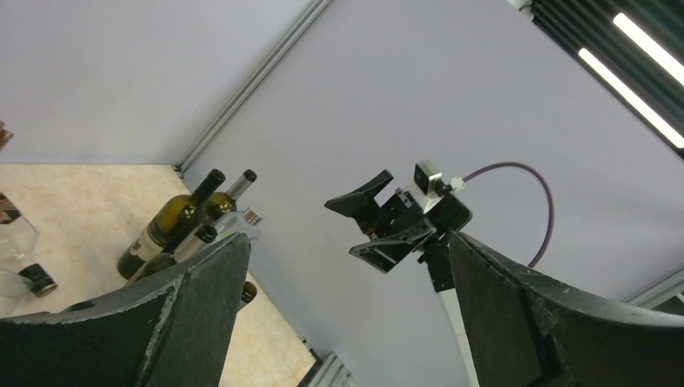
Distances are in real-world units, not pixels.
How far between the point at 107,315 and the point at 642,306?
984mm

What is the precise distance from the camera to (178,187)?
99.2 centimetres

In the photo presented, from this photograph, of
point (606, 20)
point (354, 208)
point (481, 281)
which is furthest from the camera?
point (606, 20)

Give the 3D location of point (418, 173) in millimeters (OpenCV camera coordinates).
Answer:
(110, -31, 543)

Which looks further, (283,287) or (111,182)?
(283,287)

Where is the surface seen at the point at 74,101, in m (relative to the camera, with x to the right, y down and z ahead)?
(-0.538, -0.182, 0.677)

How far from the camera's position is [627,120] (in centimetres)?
74.0

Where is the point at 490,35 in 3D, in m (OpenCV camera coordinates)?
(0.337, -0.371, 0.814)

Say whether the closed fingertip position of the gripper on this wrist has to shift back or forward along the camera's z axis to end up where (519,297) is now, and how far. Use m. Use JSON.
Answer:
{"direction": "back", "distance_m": 0.062}

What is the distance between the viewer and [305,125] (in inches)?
38.35

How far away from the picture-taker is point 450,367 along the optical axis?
0.890 m

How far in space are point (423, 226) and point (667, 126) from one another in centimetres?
307.1

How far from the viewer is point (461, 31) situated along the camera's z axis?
83.4 cm

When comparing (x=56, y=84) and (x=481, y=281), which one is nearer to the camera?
(x=481, y=281)

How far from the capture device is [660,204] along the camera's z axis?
73.2 centimetres

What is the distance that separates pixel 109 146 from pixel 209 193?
1.281 feet

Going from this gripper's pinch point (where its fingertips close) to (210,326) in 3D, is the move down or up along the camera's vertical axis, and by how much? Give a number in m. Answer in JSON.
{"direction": "down", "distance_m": 0.022}

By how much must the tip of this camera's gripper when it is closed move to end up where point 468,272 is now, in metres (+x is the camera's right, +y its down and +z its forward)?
(0.043, 0.009, -0.025)

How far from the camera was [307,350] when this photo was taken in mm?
928

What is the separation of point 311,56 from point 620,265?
0.905 meters

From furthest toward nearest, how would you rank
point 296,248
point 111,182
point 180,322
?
point 296,248 > point 111,182 > point 180,322

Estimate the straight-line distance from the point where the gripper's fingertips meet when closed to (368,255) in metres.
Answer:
0.357

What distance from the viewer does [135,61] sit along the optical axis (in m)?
0.705

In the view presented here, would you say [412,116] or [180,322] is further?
[412,116]

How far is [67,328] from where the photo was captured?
0.053 meters

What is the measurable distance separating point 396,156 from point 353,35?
0.342 m

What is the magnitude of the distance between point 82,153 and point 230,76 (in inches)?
15.63
